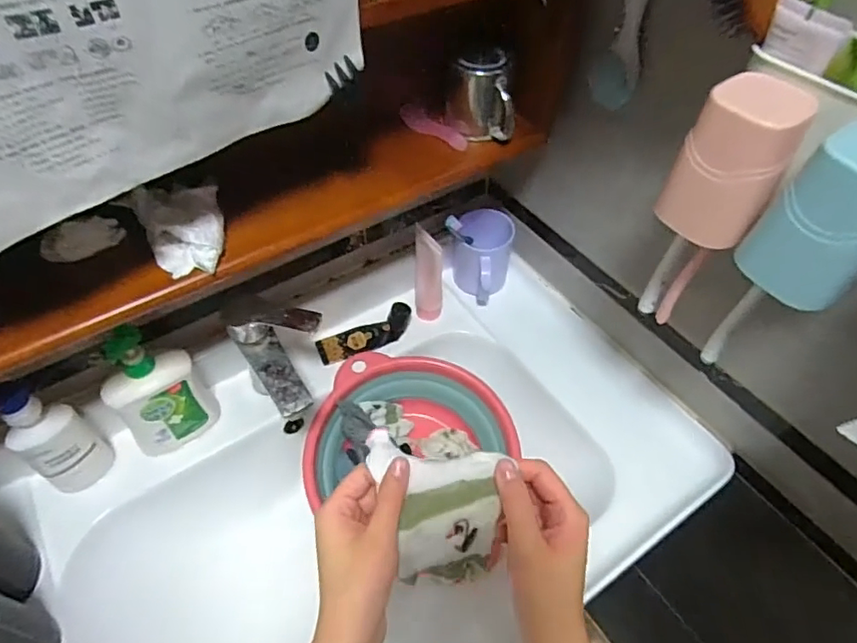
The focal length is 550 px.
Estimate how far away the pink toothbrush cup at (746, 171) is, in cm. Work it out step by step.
Edges: (777, 78), (690, 242)
Real size ≈ 12.7 cm
Size in pixels = √((777 - 690)² + (242 - 78)²) = 186 px
Depth = focal length · real size / size in pixels = 550 · 12.7 / 186 = 37.6 cm
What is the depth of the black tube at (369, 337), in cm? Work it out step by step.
Edges: (319, 356), (411, 311)
Real size ≈ 14.5 cm
Size in pixels = √((411 - 319)² + (356 - 311)²) = 102 px
Depth = focal length · real size / size in pixels = 550 · 14.5 / 102 = 78.2 cm
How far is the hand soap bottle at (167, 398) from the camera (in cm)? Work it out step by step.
Edges: (111, 332), (195, 438)
Real size ≈ 15.7 cm
Size in pixels = √((195 - 111)² + (438 - 332)²) = 135 px
Depth = focal length · real size / size in pixels = 550 · 15.7 / 135 = 64.0 cm
